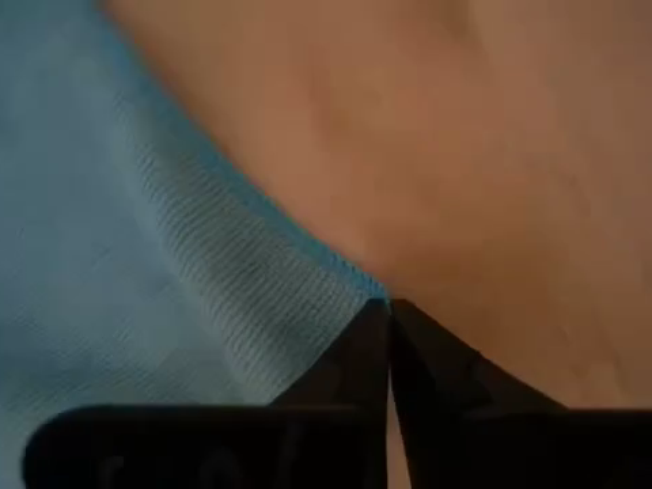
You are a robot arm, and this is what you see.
**Question:** Work out how far pixel [541, 193] is from the camera's viewpoint. Answer in centimetres. Number only.
**Answer:** 10.6

**Question:** What depth would a depth sensor at the camera report for pixel [383, 87]? Answer in centimetres. Number only.
**Answer:** 11.7

**Question:** From the camera's viewpoint, is pixel [76, 65] closer in than pixel [446, 257]?
**Answer:** no

